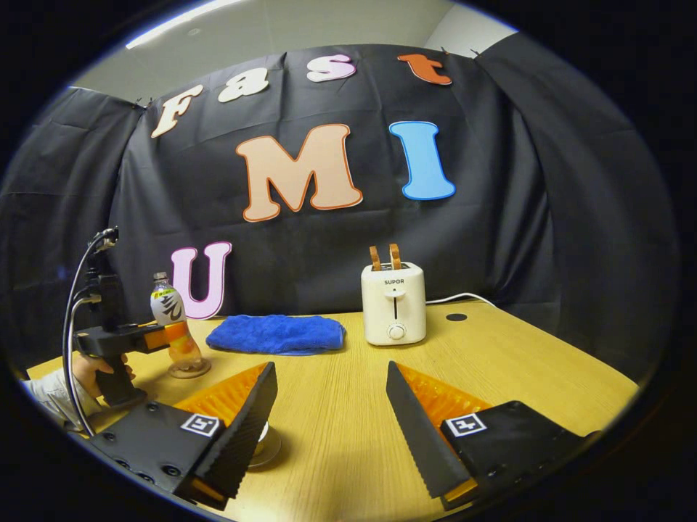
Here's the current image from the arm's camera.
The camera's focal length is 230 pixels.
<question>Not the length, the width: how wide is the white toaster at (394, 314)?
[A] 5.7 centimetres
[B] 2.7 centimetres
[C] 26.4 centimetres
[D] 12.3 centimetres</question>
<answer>[D]</answer>
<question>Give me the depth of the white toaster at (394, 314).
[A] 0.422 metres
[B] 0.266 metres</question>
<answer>[A]</answer>
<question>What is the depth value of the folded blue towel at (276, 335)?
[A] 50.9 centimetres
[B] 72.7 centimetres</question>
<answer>[A]</answer>
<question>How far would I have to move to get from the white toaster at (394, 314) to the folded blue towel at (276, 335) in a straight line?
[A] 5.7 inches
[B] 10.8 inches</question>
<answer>[B]</answer>
